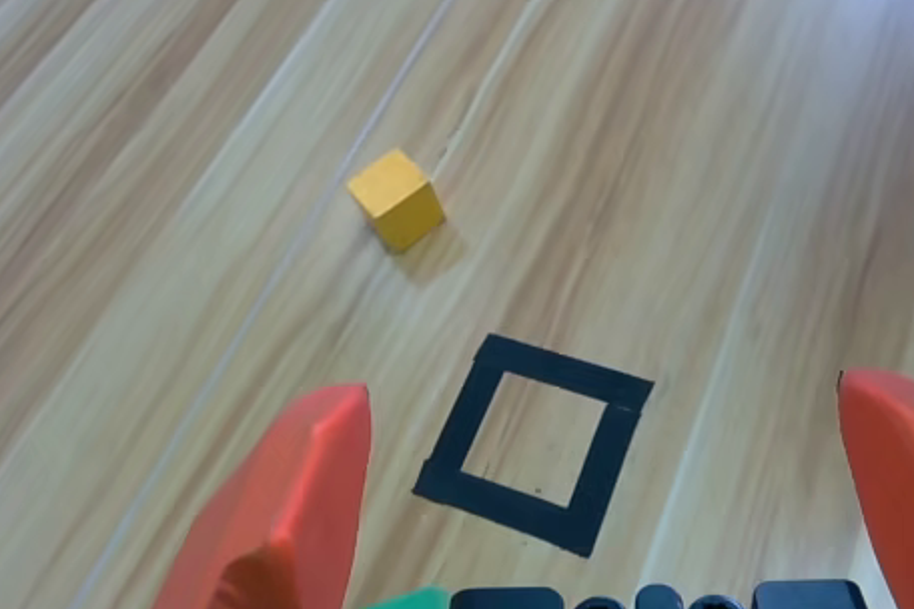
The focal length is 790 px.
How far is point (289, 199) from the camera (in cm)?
53.6
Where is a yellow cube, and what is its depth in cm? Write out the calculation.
Position in the image: (391, 189)
Opposite edges: (372, 163), (423, 235)
Apparent size = √((423 − 372)² + (235 − 163)²) = 88 px
Real size ≈ 5.3 cm
Distance = focal length × real size / apparent size = 790 × 5.3 / 88 = 47.6 cm
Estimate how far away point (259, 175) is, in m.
0.551
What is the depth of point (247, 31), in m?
0.626
